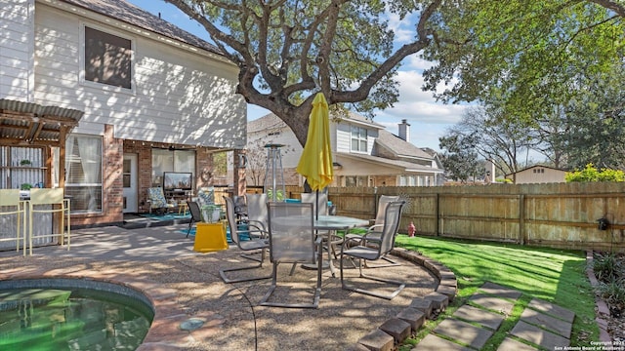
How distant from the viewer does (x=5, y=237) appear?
7.10m

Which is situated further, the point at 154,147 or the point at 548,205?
the point at 154,147

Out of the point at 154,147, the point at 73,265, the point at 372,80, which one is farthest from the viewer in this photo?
the point at 154,147

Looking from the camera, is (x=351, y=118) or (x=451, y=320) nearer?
(x=451, y=320)

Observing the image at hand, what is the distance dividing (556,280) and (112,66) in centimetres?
1198

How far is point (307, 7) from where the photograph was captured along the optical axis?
13.1m

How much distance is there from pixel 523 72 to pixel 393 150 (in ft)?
47.2

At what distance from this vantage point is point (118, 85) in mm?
10656

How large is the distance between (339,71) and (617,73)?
10.3 metres

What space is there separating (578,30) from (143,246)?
11333 mm

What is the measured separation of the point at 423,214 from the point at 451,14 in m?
6.22

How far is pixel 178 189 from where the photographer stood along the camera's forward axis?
45.6 ft

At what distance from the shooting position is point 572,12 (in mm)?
9094

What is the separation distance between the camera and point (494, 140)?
32625mm

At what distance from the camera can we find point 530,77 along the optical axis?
897 cm

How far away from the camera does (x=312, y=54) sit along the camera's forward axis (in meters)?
14.6

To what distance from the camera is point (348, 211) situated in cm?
1314

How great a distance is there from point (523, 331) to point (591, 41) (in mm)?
8708

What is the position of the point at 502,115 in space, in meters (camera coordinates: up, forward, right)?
(1.81, 10.71, 5.74)

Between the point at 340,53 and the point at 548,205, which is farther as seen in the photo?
the point at 340,53

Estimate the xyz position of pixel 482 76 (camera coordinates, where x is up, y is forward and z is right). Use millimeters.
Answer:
(2735, 9789, 4703)

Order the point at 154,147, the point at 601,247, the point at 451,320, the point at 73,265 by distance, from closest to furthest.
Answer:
the point at 451,320, the point at 73,265, the point at 601,247, the point at 154,147

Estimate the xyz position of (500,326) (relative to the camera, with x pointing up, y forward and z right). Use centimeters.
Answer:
(-153, 360, 191)
